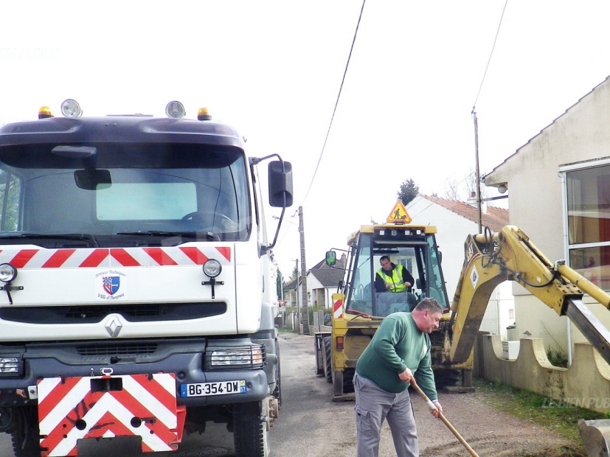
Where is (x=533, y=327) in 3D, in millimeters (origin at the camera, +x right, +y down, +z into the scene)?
(4291, 1862, 12209)

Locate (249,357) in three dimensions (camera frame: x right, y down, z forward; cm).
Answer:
(-43, 101, 506)

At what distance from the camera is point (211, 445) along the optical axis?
7.24m

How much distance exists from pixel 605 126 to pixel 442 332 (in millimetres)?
4471

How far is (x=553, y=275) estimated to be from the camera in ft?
23.0

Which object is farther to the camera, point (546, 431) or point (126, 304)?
point (546, 431)

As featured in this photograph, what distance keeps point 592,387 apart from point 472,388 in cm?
268

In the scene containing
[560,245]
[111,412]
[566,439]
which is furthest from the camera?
[560,245]

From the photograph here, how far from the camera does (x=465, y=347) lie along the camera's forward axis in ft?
32.4

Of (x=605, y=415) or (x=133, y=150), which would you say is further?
(x=605, y=415)

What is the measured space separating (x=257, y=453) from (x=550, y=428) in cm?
364

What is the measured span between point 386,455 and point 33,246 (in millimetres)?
3993

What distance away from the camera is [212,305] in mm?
5053

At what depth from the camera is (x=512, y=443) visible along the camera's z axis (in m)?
6.75

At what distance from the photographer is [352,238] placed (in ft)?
36.0

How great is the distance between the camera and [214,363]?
4979 mm

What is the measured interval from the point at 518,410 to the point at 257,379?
492cm

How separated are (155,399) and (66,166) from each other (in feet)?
6.58

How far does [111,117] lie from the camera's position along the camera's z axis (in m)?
5.46

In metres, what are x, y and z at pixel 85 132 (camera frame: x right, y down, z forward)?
(-1.78, -0.78, 5.25)

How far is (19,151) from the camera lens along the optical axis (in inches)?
205

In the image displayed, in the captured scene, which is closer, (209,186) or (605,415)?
(209,186)

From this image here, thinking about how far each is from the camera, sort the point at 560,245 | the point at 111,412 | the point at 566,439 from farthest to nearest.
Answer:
the point at 560,245 → the point at 566,439 → the point at 111,412
